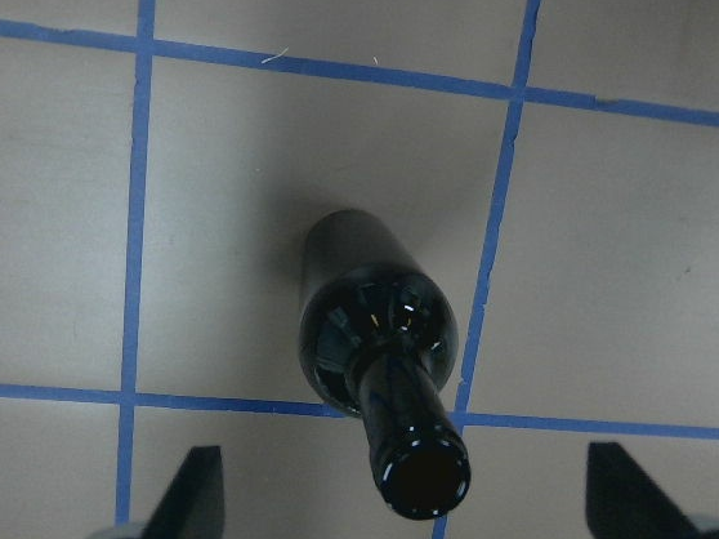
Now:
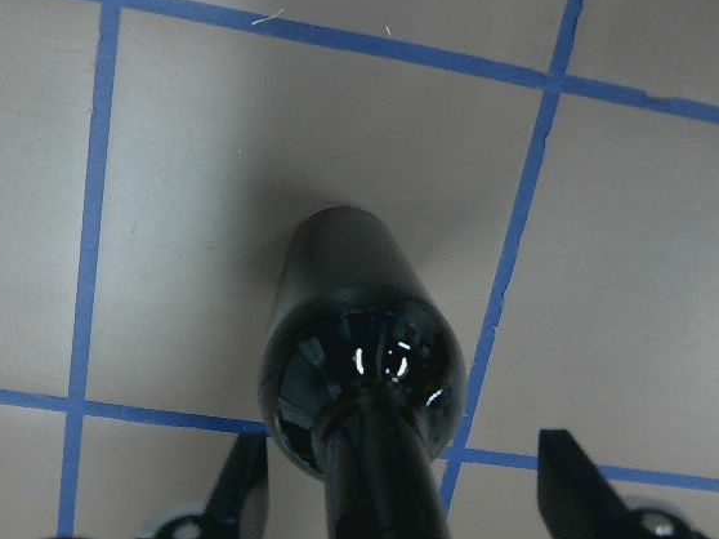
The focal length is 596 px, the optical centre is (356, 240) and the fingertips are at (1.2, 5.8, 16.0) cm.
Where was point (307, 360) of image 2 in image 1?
[334, 325]
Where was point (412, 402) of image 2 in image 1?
[419, 346]
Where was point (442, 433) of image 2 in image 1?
[443, 376]
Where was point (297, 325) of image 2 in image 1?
[324, 300]
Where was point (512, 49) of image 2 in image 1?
[480, 69]
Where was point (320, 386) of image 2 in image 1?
[346, 341]
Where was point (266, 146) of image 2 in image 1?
[280, 163]
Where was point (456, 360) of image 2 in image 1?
[450, 322]
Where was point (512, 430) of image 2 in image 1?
[506, 394]
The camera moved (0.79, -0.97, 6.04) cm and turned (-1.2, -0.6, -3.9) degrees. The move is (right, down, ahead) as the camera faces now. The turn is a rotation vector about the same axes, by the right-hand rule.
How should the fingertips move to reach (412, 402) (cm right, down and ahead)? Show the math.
In image 1: (419, 346)
Lens distortion: small
Corrected for the turn = (419, 346) rotated by (1.2, 0.6, 3.9) degrees = (418, 338)
Shift in y = 338 - 402 = -64 px
Pixels from centre = 338 - 240 = 98 px
Depth = (focal length * move down - pixels from centre * move ahead) / shift = (596 * (-0.97) - 98 * 6.04) / (-64) = (-578.12 - 591.92) / (-64) = -1170.04 / (-64) = 18.3 cm
Right of the camera = (x - centre x) * depth / focal length = (412 - 356) * 18.3 / 596 = 1.7 cm
Down from the camera = (y - centre y) * depth / focal length = (402 - 240) * 18.3 / 596 = 5.0 cm
Offset = (right, down, depth) - fingertips = (1.7, 5.0, 18.3) - (1.2, 5.8, 16.0) = (0.5, -0.8, 2.3) cm
Between the fingers? no
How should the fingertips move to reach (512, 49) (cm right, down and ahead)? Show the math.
In image 1: (480, 69)
Lens distortion: small
Corrected for the turn = (480, 69) rotated by (1.2, 0.6, 3.9) degrees = (499, 64)
Shift in y = 64 - 49 = 15 px
Pixels from centre = 64 - 240 = -176 px
Depth = (focal length * move down - pixels from centre * move ahead) / shift = (596 * (-0.97) - (-176) * 6.04) / 15 = (-578.12 - (-1063.04)) / 15 = 484.92 / 15 = 32.3 cm
Right of the camera = (x - centre x) * depth / focal length = (512 - 356) * 32.3 / 596 = 8.5 cm
Down from the camera = (y - centre y) * depth / focal length = (49 - 240) * 32.3 / 596 = -10.4 cm
Offset = (right, down, depth) - fingertips = (8.5, -10.4, 32.3) - (1.2, 5.8, 16.0) = (7.3, -16.2, 16.3) cm
Between the fingers? no
